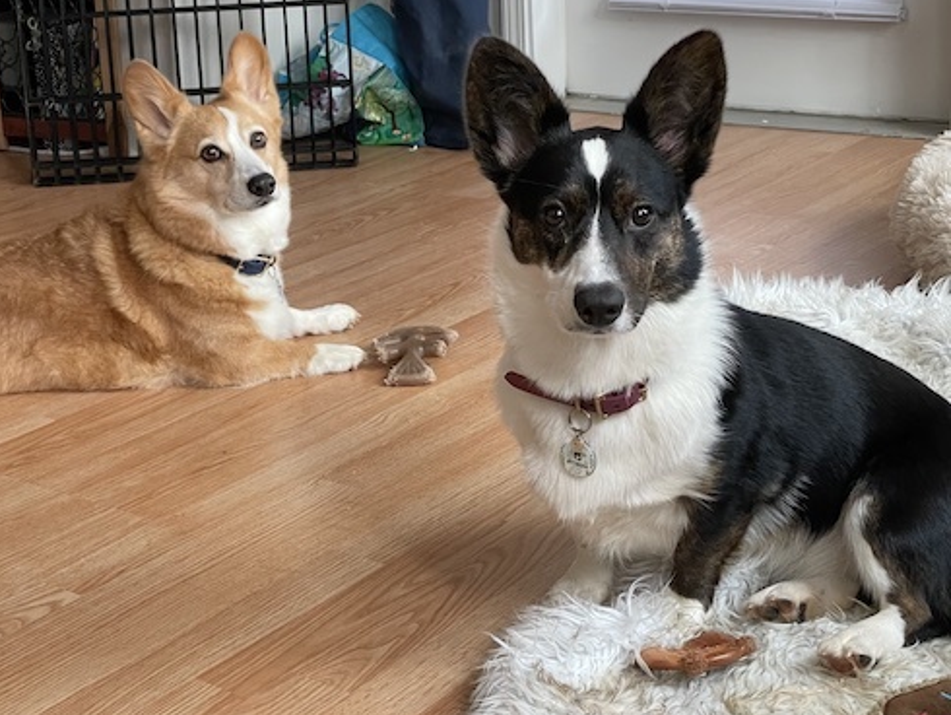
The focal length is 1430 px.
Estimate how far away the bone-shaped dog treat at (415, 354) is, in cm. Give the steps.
Endpoints: (371, 342), (454, 342)
Actual span ≈ 16.2 cm
Apparent span = 454 - 371 = 83 px
Distance = focal length × actual span / apparent span = 1430 × 16.2 / 83 = 279.1 cm
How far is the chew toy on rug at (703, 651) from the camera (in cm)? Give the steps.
Endpoints: (640, 669), (754, 640)
Actual span ≈ 13.8 cm
Apparent span = √((754 - 640)² + (669 - 640)²) = 118 px
Distance = focal length × actual span / apparent span = 1430 × 13.8 / 118 = 167.2 cm
